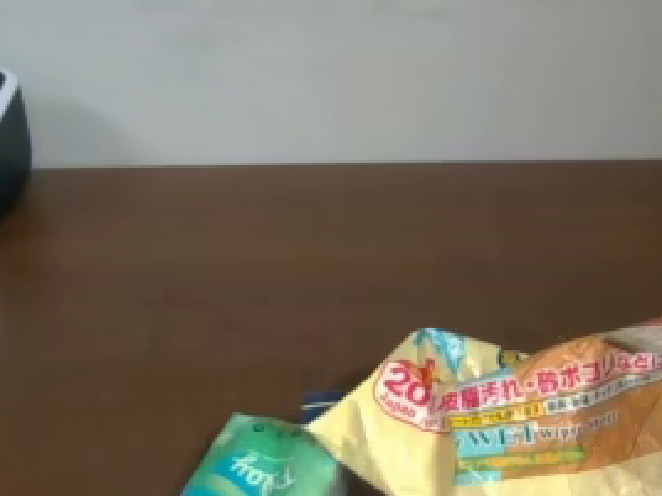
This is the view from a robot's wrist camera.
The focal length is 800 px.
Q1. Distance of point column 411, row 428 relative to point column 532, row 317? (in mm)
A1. 173 millimeters

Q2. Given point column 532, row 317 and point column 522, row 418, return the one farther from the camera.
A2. Point column 532, row 317

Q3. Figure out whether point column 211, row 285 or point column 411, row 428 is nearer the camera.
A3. Point column 411, row 428

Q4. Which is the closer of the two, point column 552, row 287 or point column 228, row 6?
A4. Point column 552, row 287

